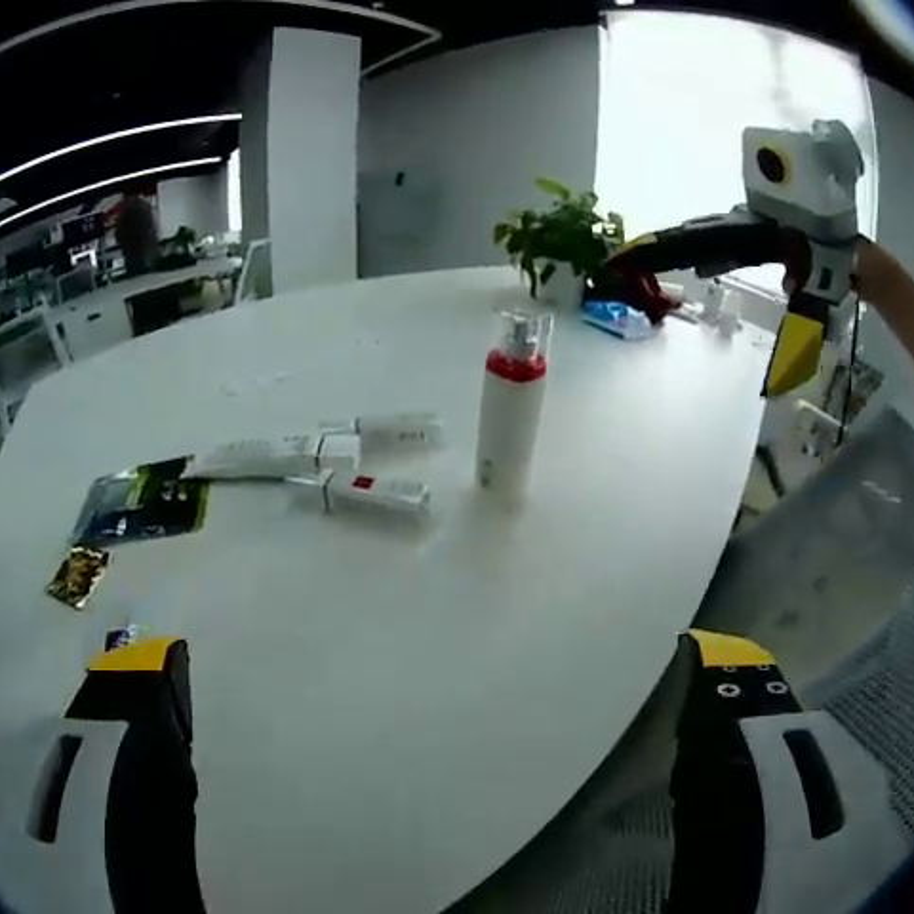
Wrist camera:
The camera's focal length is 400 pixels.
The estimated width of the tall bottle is 0.044 meters.
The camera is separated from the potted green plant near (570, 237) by 0.857 meters.
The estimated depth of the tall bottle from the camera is 0.275 meters.
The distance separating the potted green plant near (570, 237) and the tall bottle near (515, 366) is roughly 0.810 meters.
